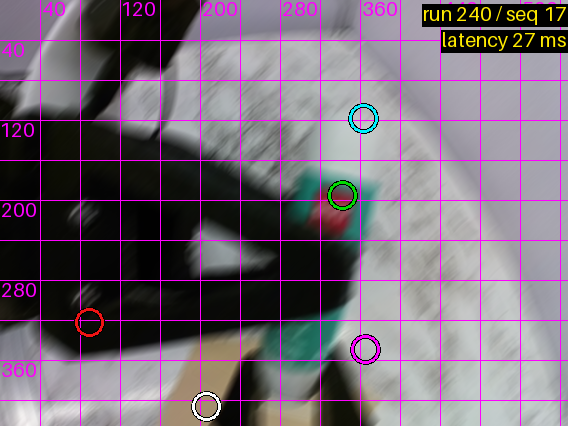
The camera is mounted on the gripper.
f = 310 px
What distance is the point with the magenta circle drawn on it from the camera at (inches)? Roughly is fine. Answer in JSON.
{"result_in": 13}
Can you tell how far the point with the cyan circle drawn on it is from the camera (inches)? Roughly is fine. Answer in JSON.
{"result_in": 20}
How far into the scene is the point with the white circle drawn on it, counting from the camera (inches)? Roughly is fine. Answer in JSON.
{"result_in": 11}
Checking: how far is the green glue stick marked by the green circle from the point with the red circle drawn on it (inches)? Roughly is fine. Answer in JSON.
{"result_in": 3}
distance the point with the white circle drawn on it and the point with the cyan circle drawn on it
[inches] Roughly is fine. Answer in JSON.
{"result_in": 20}
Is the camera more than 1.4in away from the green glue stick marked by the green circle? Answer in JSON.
{"result": true}
